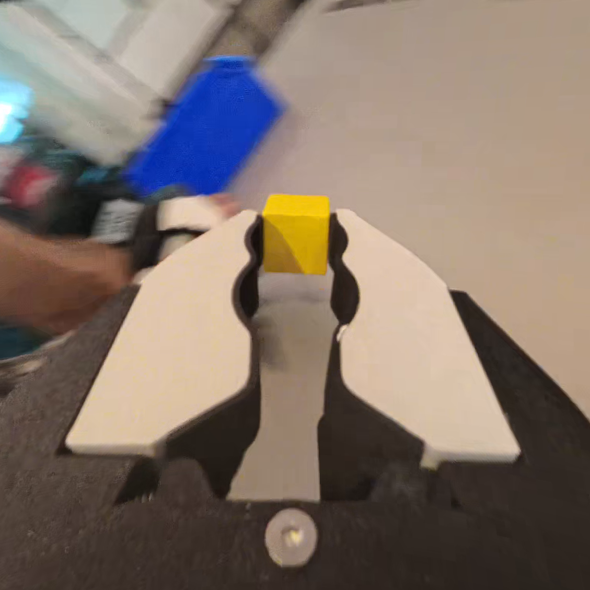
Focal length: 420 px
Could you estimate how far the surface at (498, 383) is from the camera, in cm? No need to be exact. 8 centimeters.
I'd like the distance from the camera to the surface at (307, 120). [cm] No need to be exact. 60 centimeters.
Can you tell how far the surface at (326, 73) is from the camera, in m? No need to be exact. 0.62 meters.
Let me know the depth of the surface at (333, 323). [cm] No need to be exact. 40 centimeters.
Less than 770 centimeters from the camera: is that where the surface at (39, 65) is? Yes.
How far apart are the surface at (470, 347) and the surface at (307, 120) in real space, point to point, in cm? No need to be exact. 59 centimeters.
